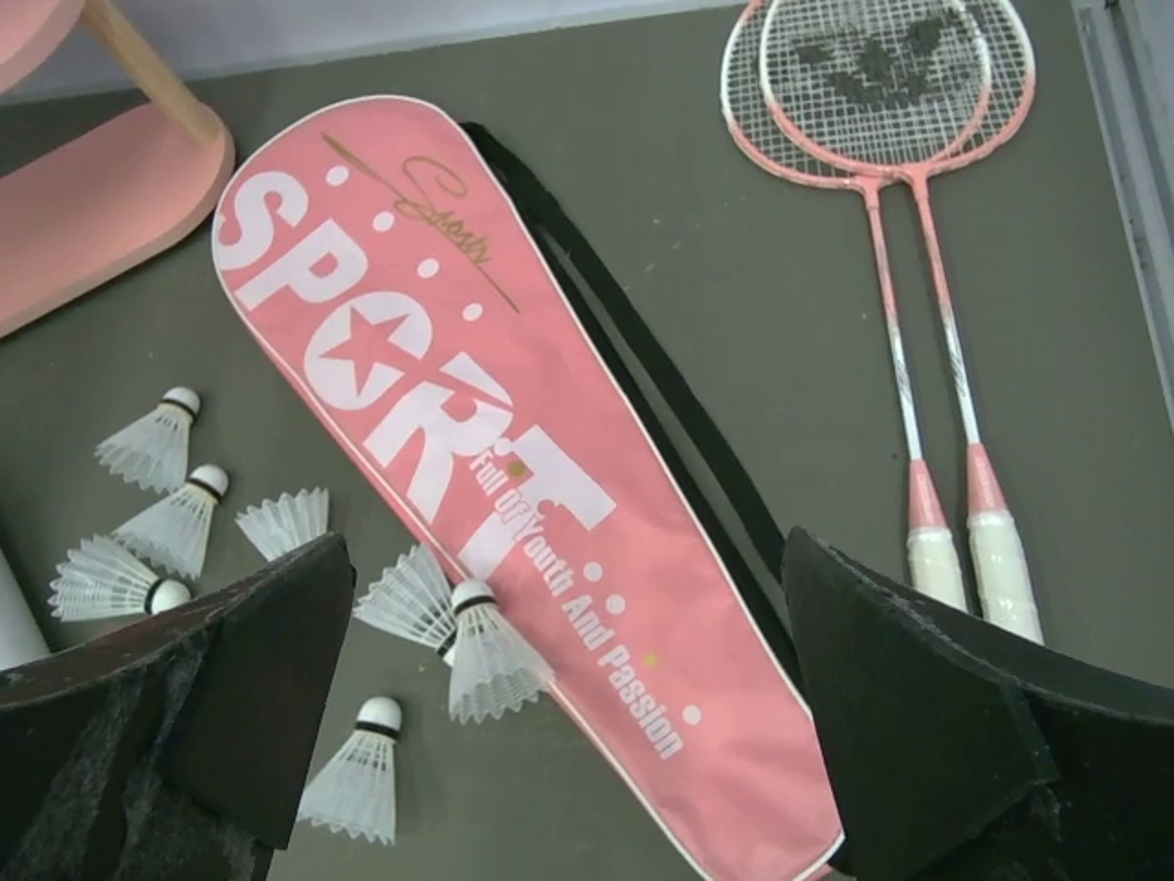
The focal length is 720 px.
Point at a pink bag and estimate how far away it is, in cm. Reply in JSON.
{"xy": [380, 265], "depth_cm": 57.7}
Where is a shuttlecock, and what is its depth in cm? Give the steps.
Location: (143, 454)
Edge pixels: (141, 418), (184, 475)
Size in pixels = √((184 − 141)² + (475 − 418)²) = 71 px
Real size ≈ 5.3 cm
Distance = focal length × real size ÷ size in pixels = 720 × 5.3 ÷ 71 = 53.7 cm
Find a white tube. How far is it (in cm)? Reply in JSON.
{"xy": [22, 643], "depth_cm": 49.6}
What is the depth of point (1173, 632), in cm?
39.0
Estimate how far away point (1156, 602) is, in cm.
39.6
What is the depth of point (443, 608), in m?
0.449
